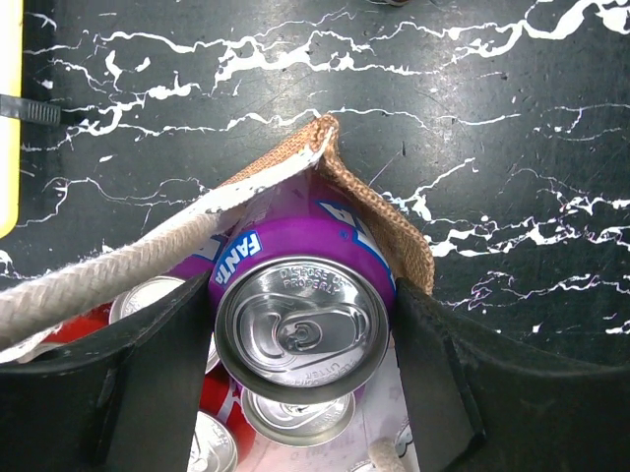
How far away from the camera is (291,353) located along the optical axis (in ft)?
0.39

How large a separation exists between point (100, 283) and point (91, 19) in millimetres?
243

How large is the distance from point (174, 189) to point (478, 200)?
213mm

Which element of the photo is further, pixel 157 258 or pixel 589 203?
pixel 589 203

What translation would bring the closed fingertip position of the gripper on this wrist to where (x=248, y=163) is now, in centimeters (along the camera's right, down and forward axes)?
(-3.9, -7.0, 11.6)

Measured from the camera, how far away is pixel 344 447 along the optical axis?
0.19m

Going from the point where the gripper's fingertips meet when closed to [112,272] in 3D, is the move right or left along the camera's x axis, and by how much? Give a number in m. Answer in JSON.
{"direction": "left", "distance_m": 0.040}

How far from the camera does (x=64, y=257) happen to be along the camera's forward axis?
0.29m

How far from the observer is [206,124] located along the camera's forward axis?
0.852 ft

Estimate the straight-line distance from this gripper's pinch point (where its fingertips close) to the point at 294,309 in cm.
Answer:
3.4

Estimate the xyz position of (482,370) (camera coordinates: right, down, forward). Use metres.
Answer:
(0.034, 0.026, 0.075)

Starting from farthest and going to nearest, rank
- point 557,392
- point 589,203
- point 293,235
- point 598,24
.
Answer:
point 589,203, point 598,24, point 293,235, point 557,392

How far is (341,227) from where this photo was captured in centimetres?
12.2

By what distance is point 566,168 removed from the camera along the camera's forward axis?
0.848 ft

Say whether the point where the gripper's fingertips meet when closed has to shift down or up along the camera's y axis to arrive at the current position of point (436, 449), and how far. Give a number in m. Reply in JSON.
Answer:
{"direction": "down", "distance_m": 0.037}

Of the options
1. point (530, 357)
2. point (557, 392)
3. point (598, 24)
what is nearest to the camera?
point (557, 392)

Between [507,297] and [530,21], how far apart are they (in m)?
0.18

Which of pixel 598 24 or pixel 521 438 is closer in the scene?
pixel 521 438

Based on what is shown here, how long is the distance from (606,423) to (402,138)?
22.9 cm

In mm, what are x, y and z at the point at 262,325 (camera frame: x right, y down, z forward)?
(-14, 26, 117)

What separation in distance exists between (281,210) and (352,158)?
14.6 centimetres

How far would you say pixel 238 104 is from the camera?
256 millimetres

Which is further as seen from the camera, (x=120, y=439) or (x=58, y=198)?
(x=58, y=198)

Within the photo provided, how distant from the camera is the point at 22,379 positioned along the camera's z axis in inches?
1.95

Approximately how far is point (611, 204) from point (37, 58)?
0.40 m

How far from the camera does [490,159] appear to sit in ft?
0.85

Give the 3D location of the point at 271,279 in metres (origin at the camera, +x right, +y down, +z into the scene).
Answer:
(-0.011, 0.012, 0.112)
